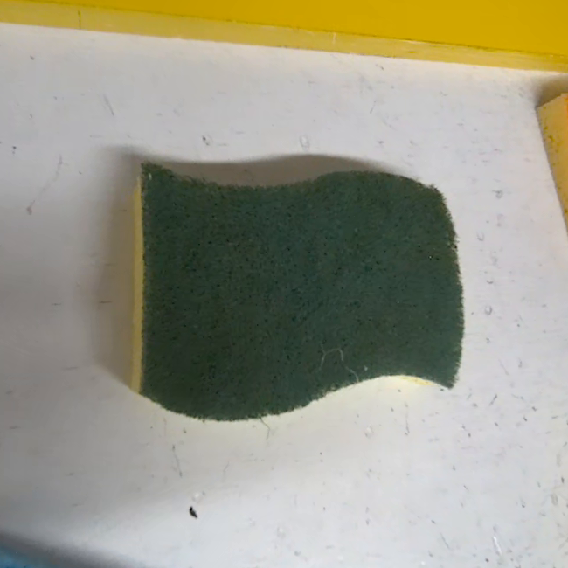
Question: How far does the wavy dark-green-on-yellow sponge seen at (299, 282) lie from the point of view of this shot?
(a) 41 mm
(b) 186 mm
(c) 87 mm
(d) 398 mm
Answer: b

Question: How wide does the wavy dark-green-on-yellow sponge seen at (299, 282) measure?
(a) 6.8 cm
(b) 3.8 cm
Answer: a

